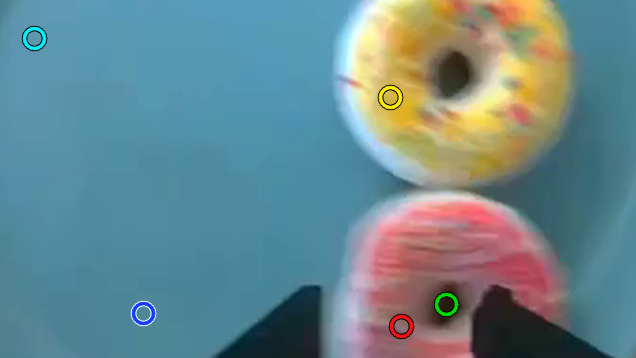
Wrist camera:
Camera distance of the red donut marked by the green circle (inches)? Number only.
4.9
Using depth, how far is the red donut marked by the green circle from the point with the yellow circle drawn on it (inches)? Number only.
1.7
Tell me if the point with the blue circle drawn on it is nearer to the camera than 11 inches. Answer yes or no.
yes
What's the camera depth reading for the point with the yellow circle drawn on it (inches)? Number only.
4.9
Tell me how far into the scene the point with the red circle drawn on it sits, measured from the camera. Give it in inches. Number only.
4.8
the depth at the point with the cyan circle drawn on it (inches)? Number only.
5.9
